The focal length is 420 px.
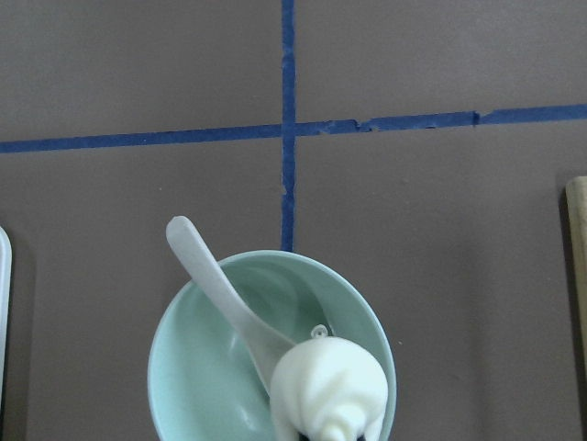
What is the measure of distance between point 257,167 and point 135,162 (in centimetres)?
9.9

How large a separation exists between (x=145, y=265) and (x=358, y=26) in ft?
0.772

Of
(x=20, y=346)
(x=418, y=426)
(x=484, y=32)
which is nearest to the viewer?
(x=418, y=426)

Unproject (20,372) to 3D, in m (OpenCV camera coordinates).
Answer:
(-0.209, 0.117, 0.321)

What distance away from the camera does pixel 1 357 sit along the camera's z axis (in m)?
0.320

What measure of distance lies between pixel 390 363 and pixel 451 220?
10.9 cm

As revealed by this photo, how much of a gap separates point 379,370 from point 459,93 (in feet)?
0.668

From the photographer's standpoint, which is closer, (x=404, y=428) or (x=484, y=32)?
(x=404, y=428)

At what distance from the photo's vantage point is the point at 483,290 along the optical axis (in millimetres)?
267

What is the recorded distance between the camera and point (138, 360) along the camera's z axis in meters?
0.305

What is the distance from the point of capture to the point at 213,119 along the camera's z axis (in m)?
0.322

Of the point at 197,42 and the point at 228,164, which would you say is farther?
the point at 197,42

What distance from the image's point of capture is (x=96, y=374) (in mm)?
309

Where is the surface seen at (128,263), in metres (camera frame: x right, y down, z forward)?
(-0.124, 0.033, 0.318)

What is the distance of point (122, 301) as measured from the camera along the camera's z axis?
0.314m

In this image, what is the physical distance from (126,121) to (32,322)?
171 mm

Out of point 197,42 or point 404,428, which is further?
point 197,42

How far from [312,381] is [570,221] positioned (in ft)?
0.651

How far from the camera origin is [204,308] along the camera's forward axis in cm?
25.9

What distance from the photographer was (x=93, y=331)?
315 millimetres

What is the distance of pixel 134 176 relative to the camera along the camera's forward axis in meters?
0.328

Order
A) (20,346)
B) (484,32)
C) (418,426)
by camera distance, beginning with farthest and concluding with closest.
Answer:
(20,346) → (484,32) → (418,426)

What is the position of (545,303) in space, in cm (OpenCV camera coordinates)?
(15.3, 5.2, 25.9)
